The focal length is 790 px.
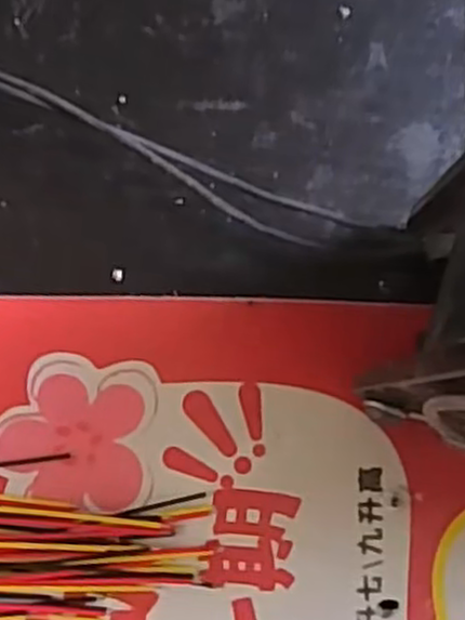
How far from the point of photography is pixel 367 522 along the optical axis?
154 millimetres

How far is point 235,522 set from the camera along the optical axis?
0.15m

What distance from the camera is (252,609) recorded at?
154 mm

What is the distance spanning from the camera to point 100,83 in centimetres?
16.5

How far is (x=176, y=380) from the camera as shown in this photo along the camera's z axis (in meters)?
0.15

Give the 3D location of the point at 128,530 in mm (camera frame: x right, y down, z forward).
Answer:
(-20, 42, 153)

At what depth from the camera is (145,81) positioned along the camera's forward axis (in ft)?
0.54

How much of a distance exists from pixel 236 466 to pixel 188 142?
0.07 metres

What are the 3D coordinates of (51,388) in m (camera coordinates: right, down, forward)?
(-0.036, 0.015, 0.158)

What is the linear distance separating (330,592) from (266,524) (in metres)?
0.02

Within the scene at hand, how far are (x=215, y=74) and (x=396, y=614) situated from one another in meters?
0.12

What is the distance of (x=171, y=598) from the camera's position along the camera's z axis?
0.505 feet

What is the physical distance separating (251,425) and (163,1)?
9.1 centimetres

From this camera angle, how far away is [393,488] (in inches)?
6.07

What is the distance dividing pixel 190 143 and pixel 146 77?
0.02 meters

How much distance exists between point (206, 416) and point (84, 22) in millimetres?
87

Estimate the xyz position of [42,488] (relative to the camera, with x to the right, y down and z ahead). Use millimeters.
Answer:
(-38, 35, 158)

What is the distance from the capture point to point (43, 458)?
0.16m
